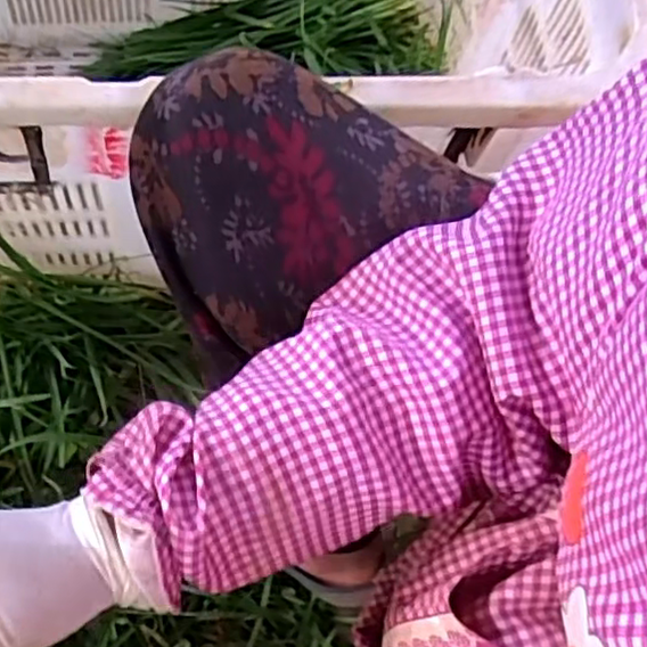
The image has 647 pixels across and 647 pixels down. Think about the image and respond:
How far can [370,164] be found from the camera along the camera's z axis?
1.268 feet

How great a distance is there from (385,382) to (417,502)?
56 millimetres

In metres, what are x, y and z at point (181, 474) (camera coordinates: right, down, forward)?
(-0.060, 0.064, 0.306)

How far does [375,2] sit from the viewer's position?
32.94 inches

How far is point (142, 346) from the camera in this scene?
62.8 centimetres

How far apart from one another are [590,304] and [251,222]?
0.519 ft

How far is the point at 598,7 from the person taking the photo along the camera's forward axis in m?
0.562

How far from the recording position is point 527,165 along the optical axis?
0.363 meters

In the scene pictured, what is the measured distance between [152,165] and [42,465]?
32.6 centimetres

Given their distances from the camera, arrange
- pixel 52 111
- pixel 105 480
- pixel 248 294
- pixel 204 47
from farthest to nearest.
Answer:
pixel 204 47 > pixel 52 111 > pixel 248 294 > pixel 105 480

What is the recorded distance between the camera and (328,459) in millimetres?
321

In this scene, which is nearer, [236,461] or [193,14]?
[236,461]

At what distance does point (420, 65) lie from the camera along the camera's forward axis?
0.837 m

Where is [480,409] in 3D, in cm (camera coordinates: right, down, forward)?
(6.5, 3.8, 34.2)

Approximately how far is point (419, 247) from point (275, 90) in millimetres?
104

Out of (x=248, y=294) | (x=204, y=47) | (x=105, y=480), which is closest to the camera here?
(x=105, y=480)

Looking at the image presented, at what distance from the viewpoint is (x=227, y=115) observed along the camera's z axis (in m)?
0.358

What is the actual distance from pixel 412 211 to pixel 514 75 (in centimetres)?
14.0

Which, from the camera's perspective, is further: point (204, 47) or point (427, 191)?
point (204, 47)

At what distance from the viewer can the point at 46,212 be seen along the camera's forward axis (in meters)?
0.559

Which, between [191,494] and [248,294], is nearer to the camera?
[191,494]

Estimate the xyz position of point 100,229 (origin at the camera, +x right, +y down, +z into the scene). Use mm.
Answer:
(-184, -77, 590)

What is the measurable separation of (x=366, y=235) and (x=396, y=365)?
3.14 inches
